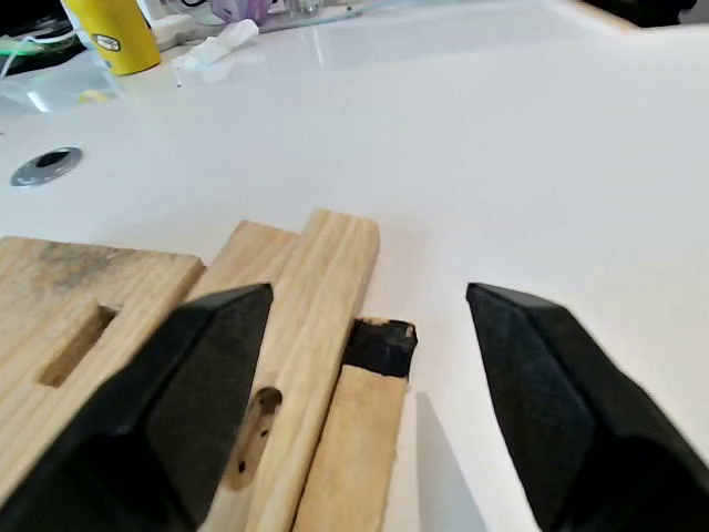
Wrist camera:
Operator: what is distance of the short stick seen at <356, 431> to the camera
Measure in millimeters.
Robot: approx. 118 mm
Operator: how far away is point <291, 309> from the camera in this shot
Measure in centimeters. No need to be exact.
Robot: approx. 15 cm
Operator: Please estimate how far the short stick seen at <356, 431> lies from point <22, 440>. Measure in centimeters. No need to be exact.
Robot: approx. 12 cm
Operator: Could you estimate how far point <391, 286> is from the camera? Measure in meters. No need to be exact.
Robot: approx. 0.17 m
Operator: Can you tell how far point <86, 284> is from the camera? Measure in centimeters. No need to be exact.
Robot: approx. 17 cm
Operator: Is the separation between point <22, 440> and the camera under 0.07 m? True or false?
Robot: false
